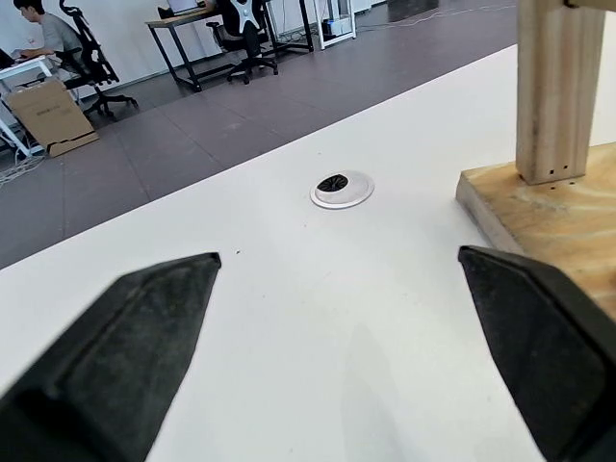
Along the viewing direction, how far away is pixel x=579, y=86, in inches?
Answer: 6.7
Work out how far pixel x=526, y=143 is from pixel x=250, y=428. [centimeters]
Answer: 24.8
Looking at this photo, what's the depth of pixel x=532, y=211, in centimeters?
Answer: 19.4
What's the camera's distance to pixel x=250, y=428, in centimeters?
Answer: 15.2
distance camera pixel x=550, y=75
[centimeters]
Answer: 17.1
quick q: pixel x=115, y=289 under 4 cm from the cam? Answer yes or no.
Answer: no
